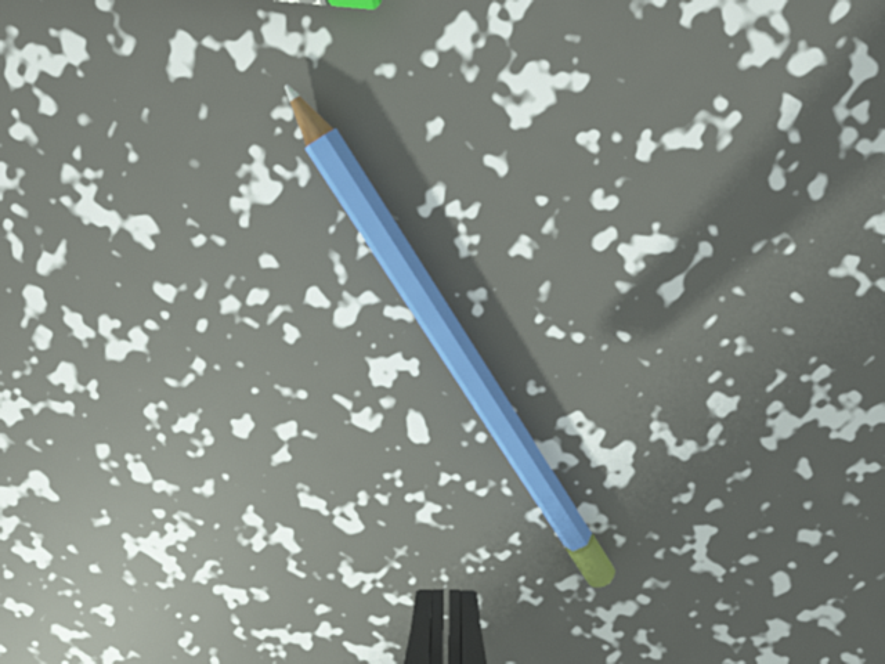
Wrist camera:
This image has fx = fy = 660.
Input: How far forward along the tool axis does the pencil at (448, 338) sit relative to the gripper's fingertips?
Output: 3.0 centimetres
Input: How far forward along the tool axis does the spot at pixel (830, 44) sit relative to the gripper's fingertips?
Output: 3.6 centimetres
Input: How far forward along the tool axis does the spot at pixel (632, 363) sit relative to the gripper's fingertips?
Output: 3.5 centimetres
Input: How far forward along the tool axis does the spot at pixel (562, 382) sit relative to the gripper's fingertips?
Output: 3.6 centimetres
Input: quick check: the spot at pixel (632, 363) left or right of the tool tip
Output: right
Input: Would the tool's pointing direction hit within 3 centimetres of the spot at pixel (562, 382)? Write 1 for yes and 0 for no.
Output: 0
